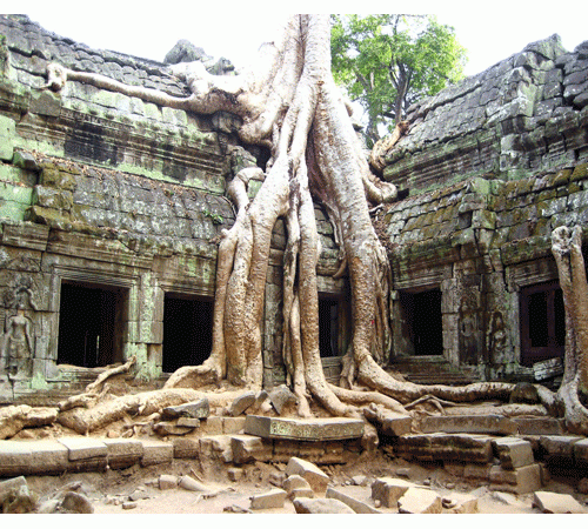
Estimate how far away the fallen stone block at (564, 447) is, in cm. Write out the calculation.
Edge pixels: (539, 439), (584, 440)
Actual size ≈ 37.5 cm
Size in the image = √((584 - 539)² + (440 - 439)²) = 45 px
Focal length ≈ 650 px
Distance = focal length × actual size / size in the image = 650 × 37.5 / 45 = 541.7 cm
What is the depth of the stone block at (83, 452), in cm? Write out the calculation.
Edge pixels: (62, 445), (106, 445)
Actual size ≈ 34.9 cm
Size in the image = 106 - 62 = 44 px
Distance = focal length × actual size / size in the image = 650 × 34.9 / 44 = 515.6 cm
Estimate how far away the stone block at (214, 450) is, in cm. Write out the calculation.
Edge pixels: (199, 449), (232, 449)
Actual size ≈ 30.3 cm
Size in the image = 232 - 199 = 33 px
Distance = focal length × actual size / size in the image = 650 × 30.3 / 33 = 596.8 cm
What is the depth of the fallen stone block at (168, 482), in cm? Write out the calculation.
Edge pixels: (158, 482), (177, 482)
Actual size ≈ 16.2 cm
Size in the image = 177 - 158 = 19 px
Distance = focal length × actual size / size in the image = 650 × 16.2 / 19 = 554.2 cm
